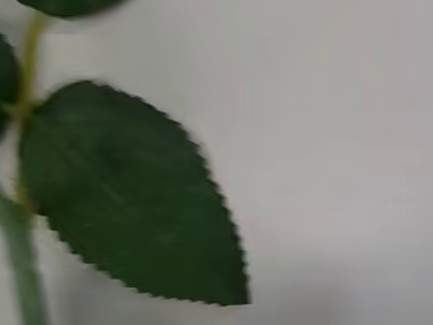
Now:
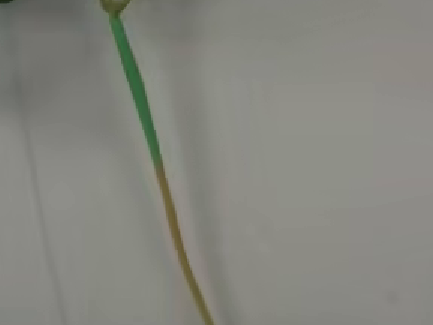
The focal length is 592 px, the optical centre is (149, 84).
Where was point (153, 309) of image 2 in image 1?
out of view
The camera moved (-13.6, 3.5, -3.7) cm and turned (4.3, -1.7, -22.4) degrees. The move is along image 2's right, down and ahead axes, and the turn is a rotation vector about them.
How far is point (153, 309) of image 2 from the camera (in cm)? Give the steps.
Same point in image 1: out of view, so can't triangulate
Estimated depth ≈ 19.1 cm
